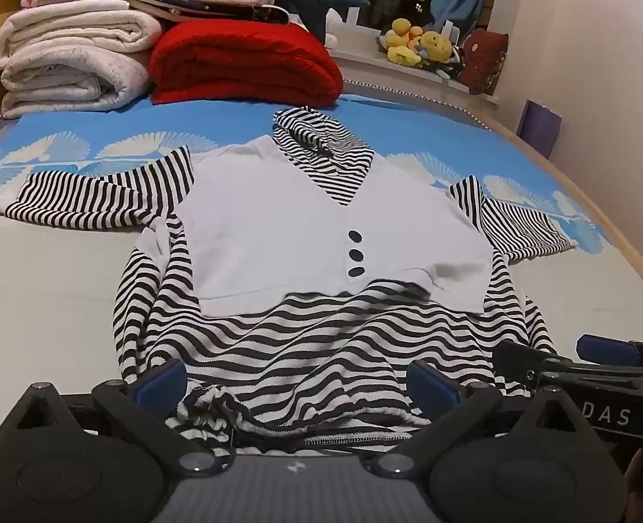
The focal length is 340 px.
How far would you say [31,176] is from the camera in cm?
41.9

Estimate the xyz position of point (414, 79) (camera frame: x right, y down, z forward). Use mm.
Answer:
(444, -855, 1372)

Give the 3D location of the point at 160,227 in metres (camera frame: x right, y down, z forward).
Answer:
(-0.199, -0.045, 0.383)

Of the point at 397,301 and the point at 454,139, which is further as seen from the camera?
the point at 454,139

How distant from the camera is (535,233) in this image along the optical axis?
0.622m

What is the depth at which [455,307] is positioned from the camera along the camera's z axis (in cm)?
40.0

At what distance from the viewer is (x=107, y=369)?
25.2cm

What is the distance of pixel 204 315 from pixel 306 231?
19.9cm

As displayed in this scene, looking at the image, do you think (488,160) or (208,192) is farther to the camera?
(488,160)

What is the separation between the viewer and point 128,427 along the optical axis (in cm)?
6.3

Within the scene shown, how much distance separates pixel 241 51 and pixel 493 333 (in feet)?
2.901

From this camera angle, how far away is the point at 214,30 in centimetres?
72.6

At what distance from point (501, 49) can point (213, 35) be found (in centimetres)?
135.2

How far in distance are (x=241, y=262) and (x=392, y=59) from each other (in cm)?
140.3

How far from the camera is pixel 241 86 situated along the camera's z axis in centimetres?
86.3

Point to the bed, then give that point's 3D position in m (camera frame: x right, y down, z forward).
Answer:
(12,304), at (-0.359, 0.044, 0.266)

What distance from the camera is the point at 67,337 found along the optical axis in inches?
10.32
